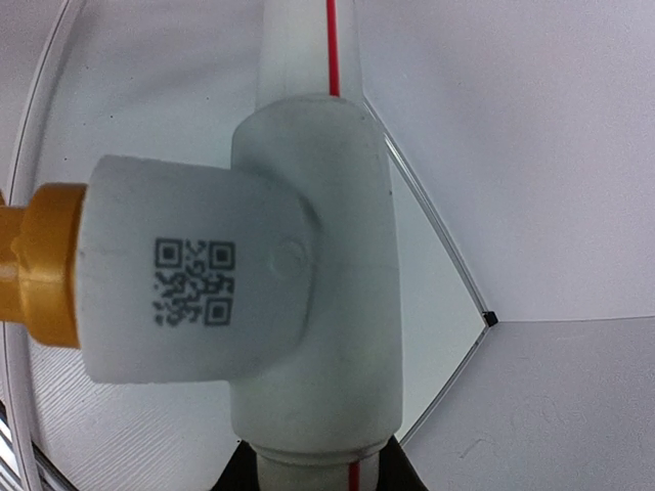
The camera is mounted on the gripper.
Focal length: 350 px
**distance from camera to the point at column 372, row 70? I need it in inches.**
about 23 inches

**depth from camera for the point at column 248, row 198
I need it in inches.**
about 2 inches

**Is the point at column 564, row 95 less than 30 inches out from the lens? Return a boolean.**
true

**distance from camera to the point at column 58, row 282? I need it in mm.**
about 39 millimetres

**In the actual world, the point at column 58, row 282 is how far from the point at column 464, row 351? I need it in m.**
about 0.71 metres

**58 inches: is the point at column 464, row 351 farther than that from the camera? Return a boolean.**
false

